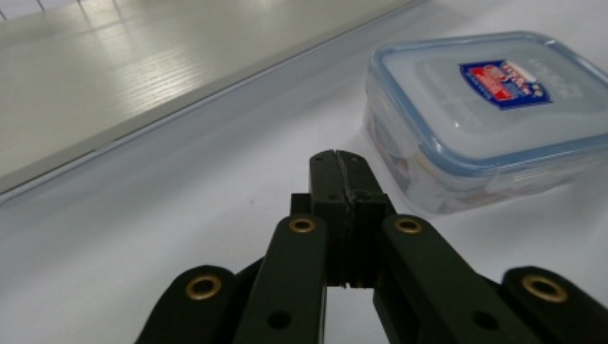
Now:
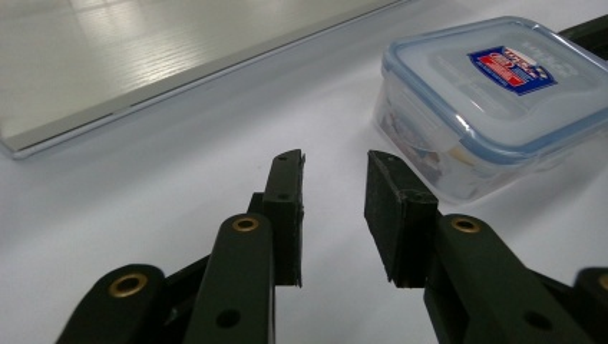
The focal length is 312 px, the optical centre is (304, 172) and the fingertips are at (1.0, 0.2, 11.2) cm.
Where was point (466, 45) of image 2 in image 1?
[462, 55]
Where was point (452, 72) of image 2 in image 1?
[434, 80]
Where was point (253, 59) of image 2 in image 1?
[244, 81]
